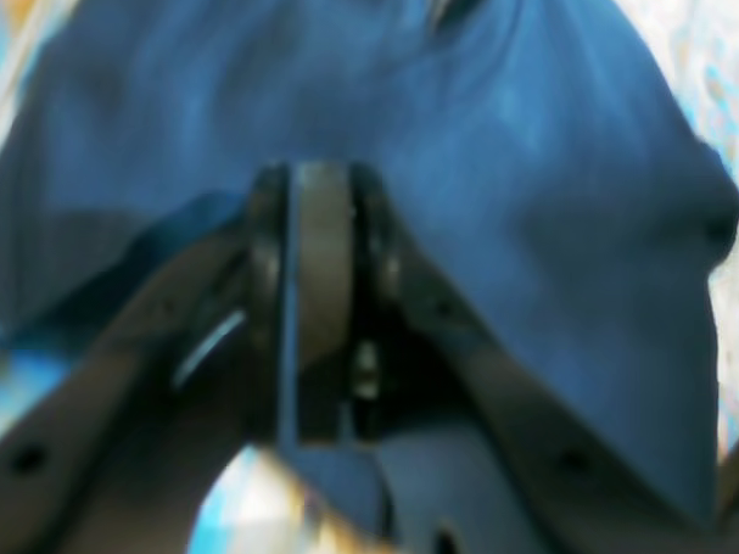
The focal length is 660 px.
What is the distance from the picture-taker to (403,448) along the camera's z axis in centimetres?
9.3

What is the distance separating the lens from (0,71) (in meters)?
0.134

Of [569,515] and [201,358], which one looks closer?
[569,515]

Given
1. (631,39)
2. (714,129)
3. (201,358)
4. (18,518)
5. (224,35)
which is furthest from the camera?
(714,129)

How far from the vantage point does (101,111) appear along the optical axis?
0.148 metres

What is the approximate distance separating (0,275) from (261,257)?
0.076 meters

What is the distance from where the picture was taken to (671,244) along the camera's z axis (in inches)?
11.68

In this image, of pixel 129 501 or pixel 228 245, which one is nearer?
pixel 129 501

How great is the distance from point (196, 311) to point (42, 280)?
0.248ft

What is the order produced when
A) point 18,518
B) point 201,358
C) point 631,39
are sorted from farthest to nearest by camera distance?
point 631,39
point 201,358
point 18,518

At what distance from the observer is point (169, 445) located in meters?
0.077

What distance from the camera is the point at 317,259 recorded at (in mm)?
97

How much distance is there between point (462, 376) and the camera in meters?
0.075

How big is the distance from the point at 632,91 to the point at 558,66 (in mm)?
52

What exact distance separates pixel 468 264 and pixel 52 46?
0.139m

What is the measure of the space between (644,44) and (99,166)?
243 millimetres

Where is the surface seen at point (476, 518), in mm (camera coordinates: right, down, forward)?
(11, 25, 72)

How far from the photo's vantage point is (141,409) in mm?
69

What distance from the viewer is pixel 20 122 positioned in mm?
137

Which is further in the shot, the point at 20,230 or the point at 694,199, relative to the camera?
the point at 694,199

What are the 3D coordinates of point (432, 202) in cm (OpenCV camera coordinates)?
(1.9, -2.4, 21.1)

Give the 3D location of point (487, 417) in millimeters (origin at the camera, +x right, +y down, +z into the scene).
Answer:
(12, 14, 70)

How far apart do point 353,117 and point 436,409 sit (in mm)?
127
